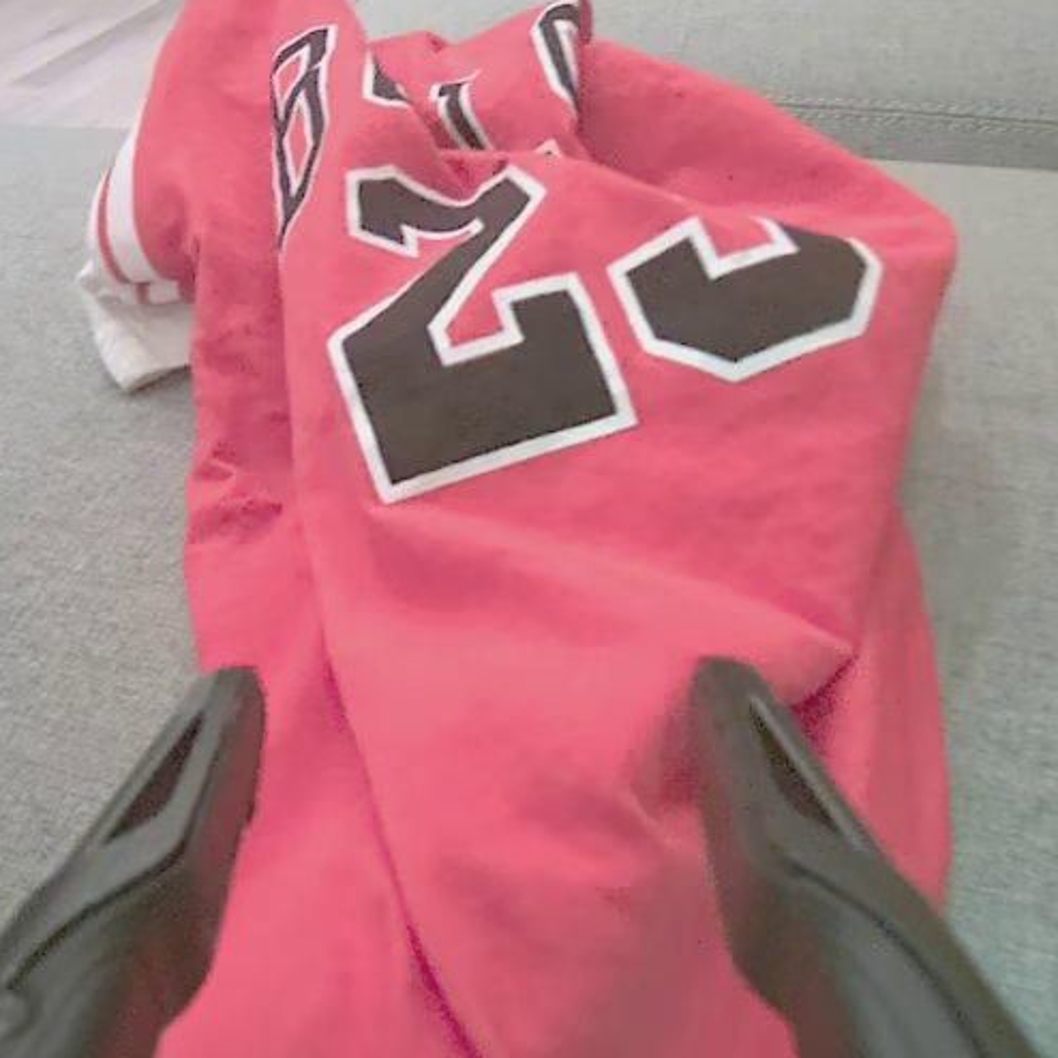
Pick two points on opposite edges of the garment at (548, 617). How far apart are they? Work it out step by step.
True size ~ 12.7 cm
Edges: (193, 615), (928, 620)
Size in the image = sqrt((928 - 193)**2 + (620 - 615)**2) = 735 px
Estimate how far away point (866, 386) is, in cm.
16.6
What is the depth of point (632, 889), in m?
0.114
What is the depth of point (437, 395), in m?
0.170
